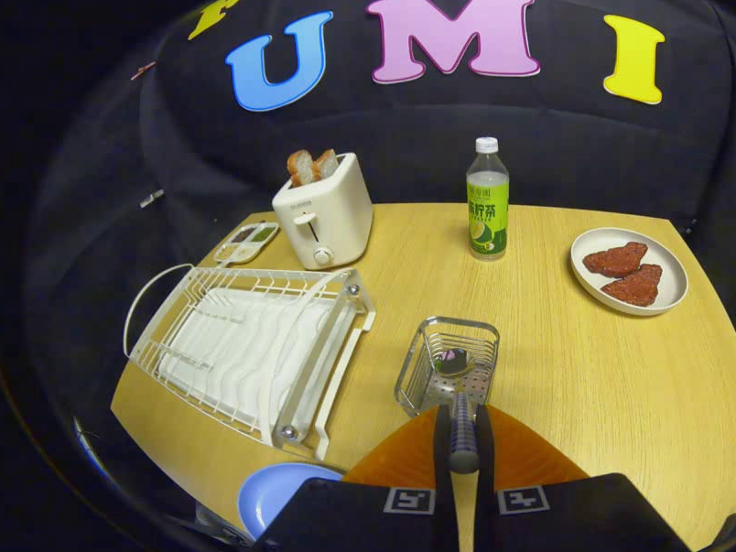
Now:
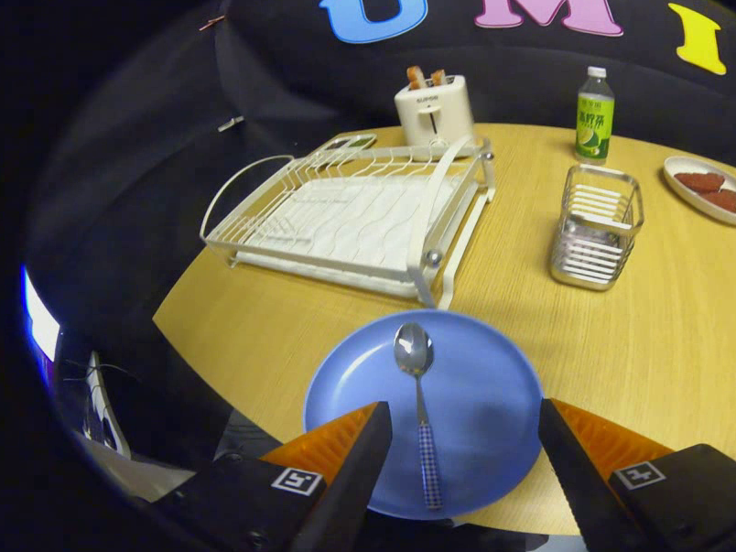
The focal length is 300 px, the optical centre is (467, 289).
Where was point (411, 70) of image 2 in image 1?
[292, 160]
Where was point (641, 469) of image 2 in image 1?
on the gripper
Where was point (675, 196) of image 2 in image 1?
[579, 289]
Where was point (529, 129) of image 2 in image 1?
[427, 210]
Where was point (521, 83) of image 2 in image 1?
[421, 153]
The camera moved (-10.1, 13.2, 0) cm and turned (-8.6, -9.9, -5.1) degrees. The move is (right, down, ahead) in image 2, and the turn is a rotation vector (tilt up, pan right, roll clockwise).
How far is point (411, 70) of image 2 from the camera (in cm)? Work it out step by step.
Match in image 1: (292, 160)
Lens distortion: too large to triangulate
Estimated depth: about 40.2 cm
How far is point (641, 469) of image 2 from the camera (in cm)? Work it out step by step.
Match in image 1: it moves with the camera, so can't triangulate
Estimated depth: about 6.2 cm
